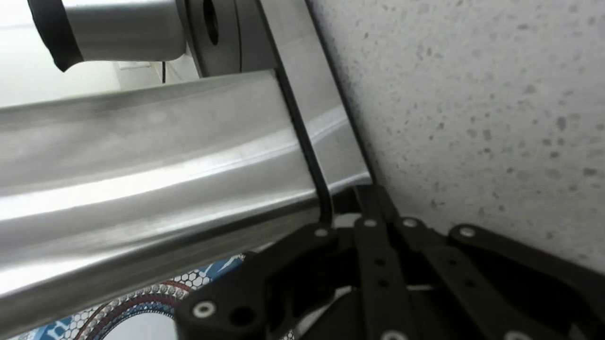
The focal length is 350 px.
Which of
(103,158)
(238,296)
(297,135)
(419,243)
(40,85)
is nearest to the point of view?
(238,296)

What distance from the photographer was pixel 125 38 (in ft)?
1.61

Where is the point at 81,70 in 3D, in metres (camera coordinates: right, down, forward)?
(-0.633, -0.288, 0.984)

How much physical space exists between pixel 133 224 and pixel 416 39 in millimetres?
135

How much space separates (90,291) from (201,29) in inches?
8.94

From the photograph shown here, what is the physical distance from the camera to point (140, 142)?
0.477 ft

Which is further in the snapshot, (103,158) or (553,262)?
(103,158)

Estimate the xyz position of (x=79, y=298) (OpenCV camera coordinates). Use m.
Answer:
(-0.085, 0.048, 0.131)

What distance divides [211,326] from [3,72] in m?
1.28

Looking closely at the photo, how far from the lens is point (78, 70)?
3.227ft

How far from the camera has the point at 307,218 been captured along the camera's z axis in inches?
6.76

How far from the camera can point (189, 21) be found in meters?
0.32

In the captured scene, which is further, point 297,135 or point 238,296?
point 297,135

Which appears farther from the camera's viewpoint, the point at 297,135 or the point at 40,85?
the point at 40,85

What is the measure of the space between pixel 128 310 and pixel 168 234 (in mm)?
426

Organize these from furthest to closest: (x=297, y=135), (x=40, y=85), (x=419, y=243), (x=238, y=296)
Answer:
(x=40, y=85) > (x=297, y=135) > (x=419, y=243) > (x=238, y=296)

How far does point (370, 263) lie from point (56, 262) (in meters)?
0.11

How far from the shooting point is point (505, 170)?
121mm

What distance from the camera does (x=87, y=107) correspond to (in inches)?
5.59

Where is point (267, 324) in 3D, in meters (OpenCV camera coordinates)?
(-0.010, 0.040, 0.090)

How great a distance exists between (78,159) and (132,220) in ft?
0.10

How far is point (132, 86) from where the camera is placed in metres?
0.94

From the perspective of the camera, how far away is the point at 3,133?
129 millimetres
